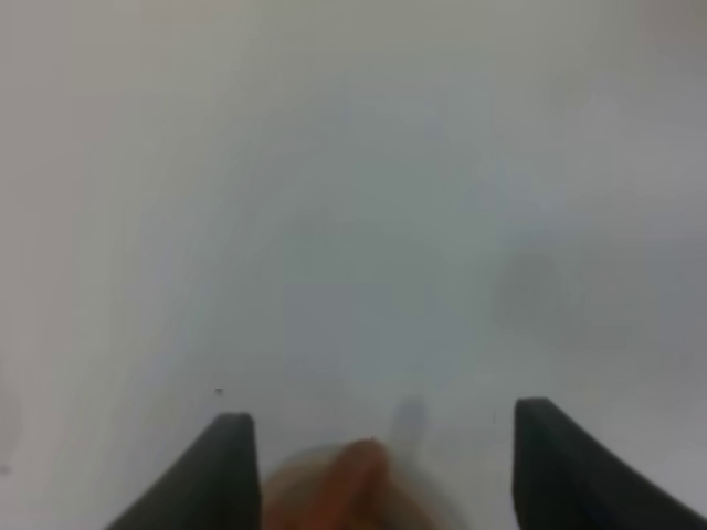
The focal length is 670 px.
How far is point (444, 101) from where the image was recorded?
290 millimetres

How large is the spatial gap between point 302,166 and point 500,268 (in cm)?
10.1

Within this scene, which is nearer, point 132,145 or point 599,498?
point 599,498

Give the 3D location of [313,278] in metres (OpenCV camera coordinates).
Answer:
(-0.019, 0.006, 0.294)

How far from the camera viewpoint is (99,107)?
347 millimetres

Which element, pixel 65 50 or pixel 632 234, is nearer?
pixel 632 234

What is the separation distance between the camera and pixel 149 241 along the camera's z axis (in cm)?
32.3

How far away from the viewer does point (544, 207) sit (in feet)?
0.879

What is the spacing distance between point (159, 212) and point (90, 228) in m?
0.039

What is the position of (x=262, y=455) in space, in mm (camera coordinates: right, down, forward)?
(-40, 81, 288)

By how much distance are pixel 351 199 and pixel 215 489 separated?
211mm

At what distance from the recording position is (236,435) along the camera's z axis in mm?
105

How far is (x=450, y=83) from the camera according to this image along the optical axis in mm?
291

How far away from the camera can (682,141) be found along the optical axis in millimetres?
256

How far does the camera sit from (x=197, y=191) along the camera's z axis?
0.320 metres

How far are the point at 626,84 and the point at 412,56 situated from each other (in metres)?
0.090

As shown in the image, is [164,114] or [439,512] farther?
[164,114]
